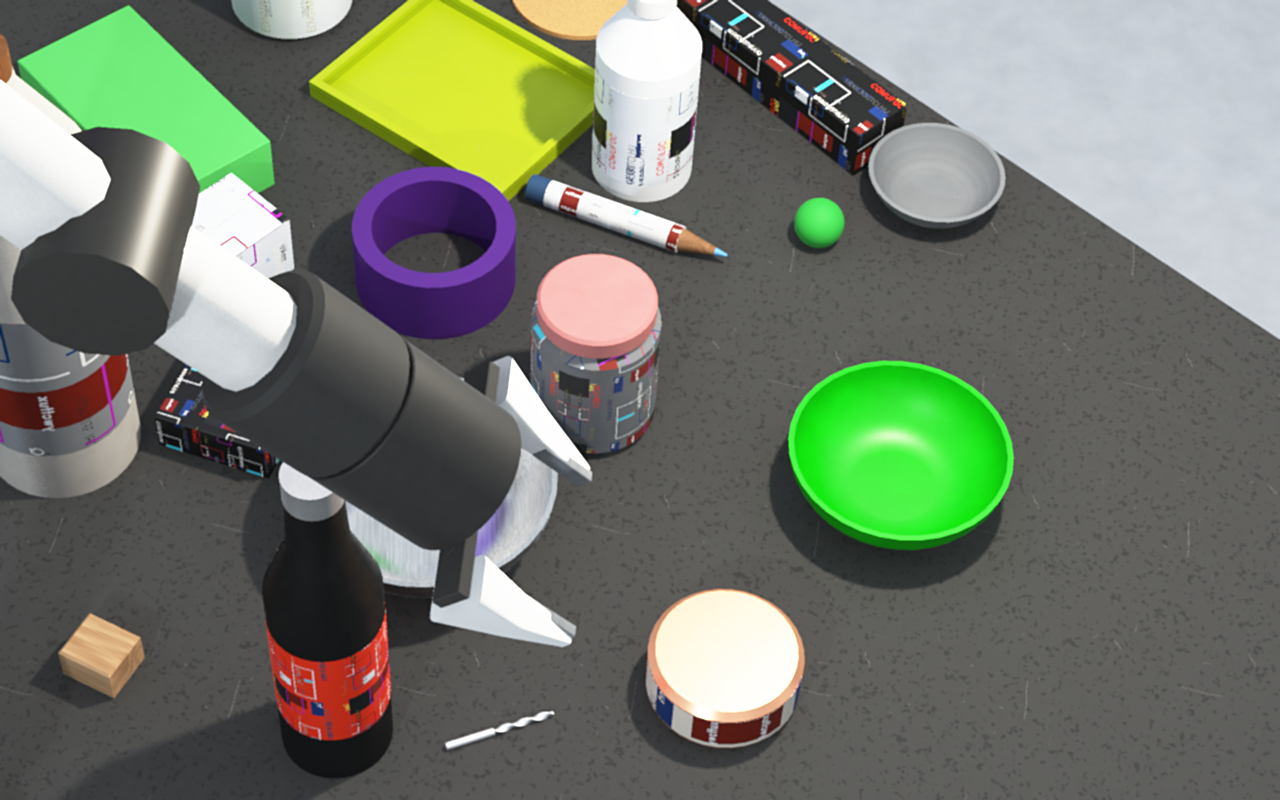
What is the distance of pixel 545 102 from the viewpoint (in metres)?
1.640

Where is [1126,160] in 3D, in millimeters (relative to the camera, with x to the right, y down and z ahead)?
(567, -279, 2900)

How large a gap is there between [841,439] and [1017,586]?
137mm

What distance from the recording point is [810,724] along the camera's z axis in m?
1.356

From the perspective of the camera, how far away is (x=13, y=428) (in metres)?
1.381

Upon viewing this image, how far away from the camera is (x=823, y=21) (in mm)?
3025

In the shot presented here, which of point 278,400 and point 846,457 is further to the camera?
point 846,457

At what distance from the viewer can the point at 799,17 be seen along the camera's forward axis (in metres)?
3.028

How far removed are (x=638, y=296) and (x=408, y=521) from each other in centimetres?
49.7

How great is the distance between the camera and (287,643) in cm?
122.8

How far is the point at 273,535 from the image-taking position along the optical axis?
1419 millimetres

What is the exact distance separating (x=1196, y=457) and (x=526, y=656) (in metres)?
0.423

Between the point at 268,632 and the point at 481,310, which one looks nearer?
the point at 268,632

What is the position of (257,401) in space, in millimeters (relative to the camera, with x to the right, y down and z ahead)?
(-134, 1, 873)

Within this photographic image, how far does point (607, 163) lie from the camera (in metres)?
1.578

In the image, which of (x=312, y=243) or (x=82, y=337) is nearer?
(x=82, y=337)

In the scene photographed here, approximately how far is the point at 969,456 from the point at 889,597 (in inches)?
4.18
